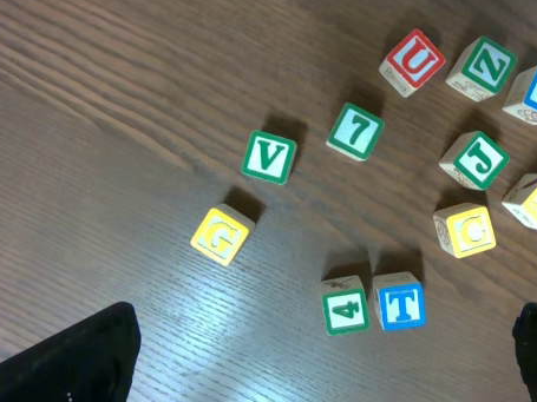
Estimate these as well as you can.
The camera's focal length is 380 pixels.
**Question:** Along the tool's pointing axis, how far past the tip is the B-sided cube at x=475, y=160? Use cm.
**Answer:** About 17.1 cm

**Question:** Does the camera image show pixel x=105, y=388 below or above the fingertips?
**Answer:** Below

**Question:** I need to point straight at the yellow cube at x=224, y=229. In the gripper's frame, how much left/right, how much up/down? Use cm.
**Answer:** Left by 6.6 cm and down by 6.4 cm

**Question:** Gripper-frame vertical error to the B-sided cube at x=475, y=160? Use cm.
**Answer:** Down by 2.4 cm

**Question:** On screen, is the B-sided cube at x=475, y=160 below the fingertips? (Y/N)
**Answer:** N

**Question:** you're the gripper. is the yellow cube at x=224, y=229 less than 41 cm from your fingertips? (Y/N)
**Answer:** Y

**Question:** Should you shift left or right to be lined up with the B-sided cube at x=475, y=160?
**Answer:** Right

